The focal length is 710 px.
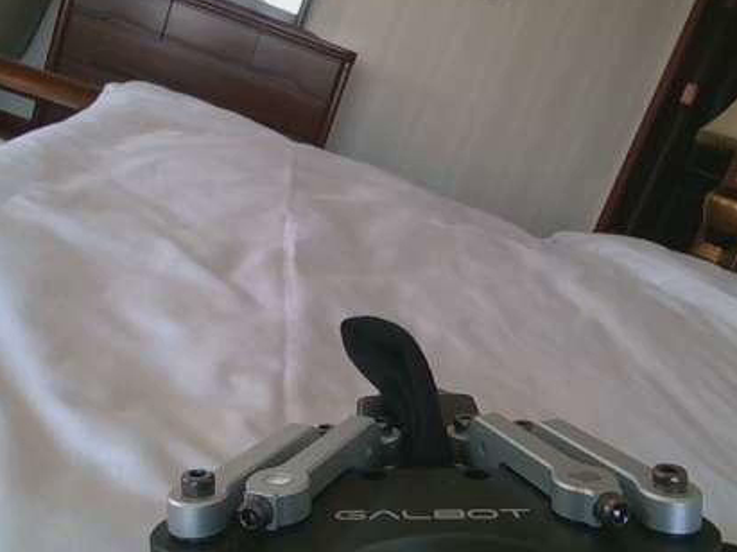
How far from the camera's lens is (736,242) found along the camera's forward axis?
244.6cm

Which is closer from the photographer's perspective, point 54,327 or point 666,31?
point 54,327

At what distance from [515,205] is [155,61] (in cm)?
191.8

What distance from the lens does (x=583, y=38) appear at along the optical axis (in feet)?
11.389

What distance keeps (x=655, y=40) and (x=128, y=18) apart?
8.318 feet

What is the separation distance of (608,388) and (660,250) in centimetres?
111.2

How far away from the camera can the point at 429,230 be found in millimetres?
980

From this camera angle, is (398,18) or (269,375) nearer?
(269,375)

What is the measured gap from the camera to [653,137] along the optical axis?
3542 millimetres

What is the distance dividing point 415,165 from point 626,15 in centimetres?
129.8

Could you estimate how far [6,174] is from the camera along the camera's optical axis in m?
0.563

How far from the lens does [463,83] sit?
136.34 inches

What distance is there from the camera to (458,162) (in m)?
3.581

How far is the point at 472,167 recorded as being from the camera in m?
3.600

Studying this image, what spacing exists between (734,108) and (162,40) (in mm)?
2137

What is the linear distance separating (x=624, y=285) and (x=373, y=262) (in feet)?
1.916

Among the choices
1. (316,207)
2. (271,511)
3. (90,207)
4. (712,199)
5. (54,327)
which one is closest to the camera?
(271,511)

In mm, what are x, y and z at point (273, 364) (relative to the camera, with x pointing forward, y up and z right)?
(396, -49, -52)

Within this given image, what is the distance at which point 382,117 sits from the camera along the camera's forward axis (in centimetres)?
346.5

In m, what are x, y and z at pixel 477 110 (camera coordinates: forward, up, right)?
(3.513, 0.835, 0.551)

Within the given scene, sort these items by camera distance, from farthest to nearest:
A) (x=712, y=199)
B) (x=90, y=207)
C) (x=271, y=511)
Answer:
(x=712, y=199) > (x=90, y=207) > (x=271, y=511)

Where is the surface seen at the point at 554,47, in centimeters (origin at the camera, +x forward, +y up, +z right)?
(346.8, 114.3, 93.2)

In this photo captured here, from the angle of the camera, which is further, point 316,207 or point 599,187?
point 599,187
